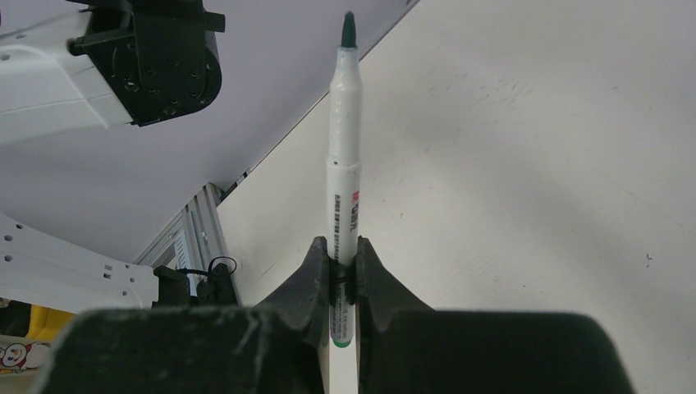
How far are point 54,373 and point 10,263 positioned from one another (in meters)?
0.40

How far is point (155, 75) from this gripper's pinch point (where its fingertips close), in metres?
0.16

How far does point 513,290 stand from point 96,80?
0.36m

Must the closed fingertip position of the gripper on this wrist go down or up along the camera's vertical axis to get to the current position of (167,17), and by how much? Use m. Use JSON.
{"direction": "up", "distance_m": 0.118}

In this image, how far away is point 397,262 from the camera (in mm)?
414

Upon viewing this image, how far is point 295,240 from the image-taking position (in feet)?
1.71

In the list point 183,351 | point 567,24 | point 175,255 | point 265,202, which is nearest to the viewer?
point 183,351

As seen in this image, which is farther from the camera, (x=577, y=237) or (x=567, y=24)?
(x=567, y=24)

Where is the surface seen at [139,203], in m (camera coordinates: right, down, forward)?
(-0.412, 0.008, 0.691)

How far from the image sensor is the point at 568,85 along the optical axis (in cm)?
38.1

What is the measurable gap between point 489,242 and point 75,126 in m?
0.36

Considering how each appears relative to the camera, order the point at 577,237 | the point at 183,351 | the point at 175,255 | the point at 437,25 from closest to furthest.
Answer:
the point at 183,351 < the point at 577,237 < the point at 437,25 < the point at 175,255

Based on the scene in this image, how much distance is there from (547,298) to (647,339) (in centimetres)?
7.1

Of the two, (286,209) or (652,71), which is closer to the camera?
(652,71)

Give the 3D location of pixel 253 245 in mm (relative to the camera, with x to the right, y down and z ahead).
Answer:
(-154, 73, 570)

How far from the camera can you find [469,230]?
38.0 cm

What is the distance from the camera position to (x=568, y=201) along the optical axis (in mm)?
337

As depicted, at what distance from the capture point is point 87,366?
0.03 m

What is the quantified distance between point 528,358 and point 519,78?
0.46m

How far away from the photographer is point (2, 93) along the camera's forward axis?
202 mm

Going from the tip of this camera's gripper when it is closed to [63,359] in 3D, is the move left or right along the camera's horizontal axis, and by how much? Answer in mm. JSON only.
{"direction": "left", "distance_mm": 25}

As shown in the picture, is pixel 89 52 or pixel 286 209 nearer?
pixel 89 52

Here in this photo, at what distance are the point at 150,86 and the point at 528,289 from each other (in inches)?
13.52

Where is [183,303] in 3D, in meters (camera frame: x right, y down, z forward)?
(-0.217, 0.135, 0.462)

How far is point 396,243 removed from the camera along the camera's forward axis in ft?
1.39

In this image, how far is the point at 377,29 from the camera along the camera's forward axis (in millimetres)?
678

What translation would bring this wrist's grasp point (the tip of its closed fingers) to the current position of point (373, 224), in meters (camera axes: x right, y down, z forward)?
(0.033, 0.013, 0.304)
